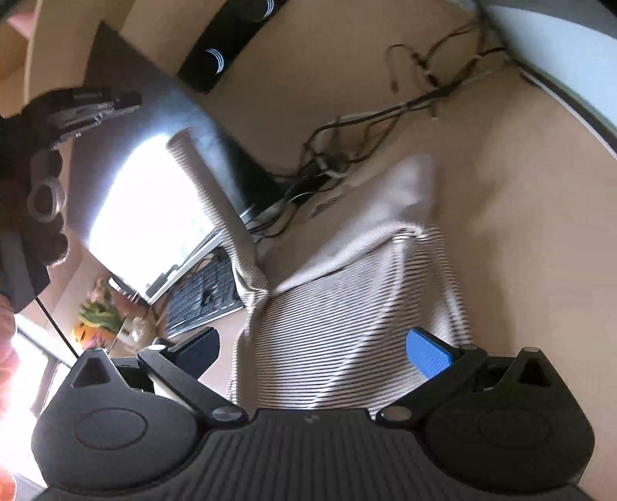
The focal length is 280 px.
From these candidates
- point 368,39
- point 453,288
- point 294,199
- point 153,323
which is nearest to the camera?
point 453,288

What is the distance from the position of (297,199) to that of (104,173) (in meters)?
0.404

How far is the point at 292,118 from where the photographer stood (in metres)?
0.486

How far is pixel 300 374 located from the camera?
0.294 m

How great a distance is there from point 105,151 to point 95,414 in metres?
0.555

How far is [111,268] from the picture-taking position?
0.771 metres

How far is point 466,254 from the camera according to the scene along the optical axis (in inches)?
9.15

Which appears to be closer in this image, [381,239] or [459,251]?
[459,251]

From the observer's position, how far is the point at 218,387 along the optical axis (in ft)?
1.379

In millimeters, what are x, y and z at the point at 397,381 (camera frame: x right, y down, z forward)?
(68, 94, 209)

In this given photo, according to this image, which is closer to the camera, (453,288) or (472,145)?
(453,288)

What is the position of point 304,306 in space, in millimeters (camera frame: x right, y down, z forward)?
(-5, 56, 364)

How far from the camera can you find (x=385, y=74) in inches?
14.77

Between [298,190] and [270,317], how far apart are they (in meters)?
0.261

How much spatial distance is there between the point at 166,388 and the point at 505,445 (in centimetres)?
8.0

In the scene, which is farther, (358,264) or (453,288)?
(358,264)

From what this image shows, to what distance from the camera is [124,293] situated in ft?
3.464

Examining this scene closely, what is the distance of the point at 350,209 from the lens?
40.3 centimetres

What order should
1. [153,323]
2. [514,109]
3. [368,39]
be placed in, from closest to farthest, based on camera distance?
[514,109], [368,39], [153,323]

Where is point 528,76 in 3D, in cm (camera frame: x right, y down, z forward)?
(26.9, -22.6, 22.9)

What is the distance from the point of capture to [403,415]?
55mm

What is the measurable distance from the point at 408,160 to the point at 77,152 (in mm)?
630

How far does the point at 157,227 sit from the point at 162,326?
48.1 cm
